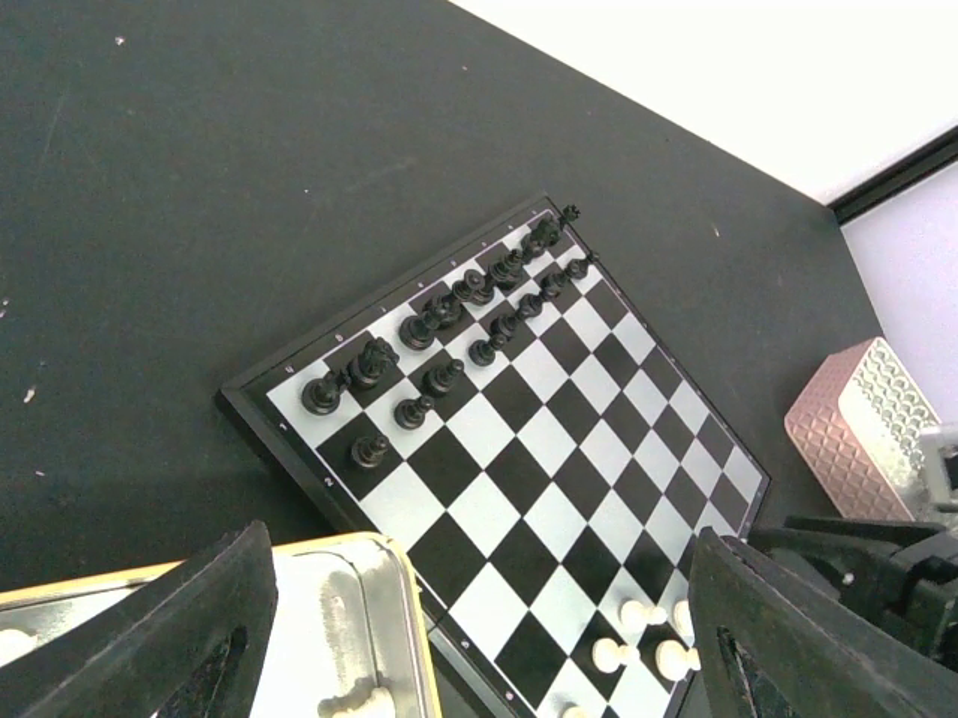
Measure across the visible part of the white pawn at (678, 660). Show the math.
Real span ≈ 1.9 cm
Edges: (678, 642), (678, 679)
Span in the image = 679 - 642 = 37 px
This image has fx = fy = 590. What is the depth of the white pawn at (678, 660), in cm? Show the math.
Distance from the camera = focal length * real span / span in the image = 590 * 1.9 / 37 = 30.3 cm
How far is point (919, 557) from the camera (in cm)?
26.9
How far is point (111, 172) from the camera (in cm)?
28.1
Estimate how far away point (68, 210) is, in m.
0.264
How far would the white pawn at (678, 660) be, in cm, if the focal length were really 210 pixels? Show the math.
Distance from the camera = focal length * real span / span in the image = 210 * 1.9 / 37 = 10.8 cm
